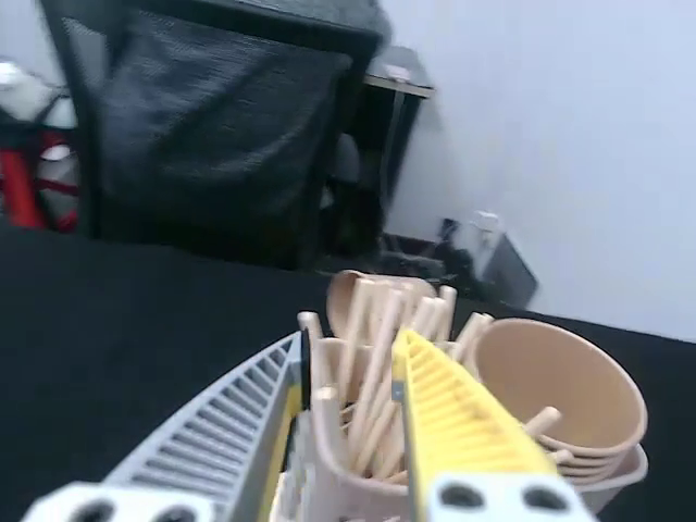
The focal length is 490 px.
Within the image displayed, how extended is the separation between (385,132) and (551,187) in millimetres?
541

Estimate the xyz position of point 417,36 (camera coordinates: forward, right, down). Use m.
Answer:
(1.501, 0.247, -0.663)

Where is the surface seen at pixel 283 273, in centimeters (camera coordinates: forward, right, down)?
(54.1, -5.7, 2.0)

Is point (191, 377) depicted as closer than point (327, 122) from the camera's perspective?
Yes

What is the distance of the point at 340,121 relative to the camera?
77.6 centimetres

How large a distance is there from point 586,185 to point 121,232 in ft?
3.18

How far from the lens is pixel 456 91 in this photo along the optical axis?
1509 millimetres

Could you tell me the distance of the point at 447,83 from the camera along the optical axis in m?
1.51

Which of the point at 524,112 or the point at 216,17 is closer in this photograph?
the point at 216,17

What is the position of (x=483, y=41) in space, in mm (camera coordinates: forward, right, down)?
(1423, 424, -613)

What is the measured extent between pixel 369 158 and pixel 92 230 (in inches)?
37.44

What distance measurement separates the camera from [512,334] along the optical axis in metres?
0.27

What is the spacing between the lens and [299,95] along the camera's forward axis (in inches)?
27.98

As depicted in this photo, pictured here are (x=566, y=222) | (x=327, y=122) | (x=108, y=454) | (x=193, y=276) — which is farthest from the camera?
(x=566, y=222)

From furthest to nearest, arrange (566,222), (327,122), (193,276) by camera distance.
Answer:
(566,222) > (327,122) > (193,276)

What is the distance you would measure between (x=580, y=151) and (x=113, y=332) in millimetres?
1077

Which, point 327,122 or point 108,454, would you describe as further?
point 327,122

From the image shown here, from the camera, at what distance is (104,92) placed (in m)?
0.71

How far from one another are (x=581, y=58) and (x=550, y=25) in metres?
0.18

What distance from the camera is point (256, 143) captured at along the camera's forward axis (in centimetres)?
74.4

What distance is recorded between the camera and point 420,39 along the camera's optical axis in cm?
150.1

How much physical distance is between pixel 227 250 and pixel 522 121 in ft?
3.06

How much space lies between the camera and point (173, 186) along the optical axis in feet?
2.52
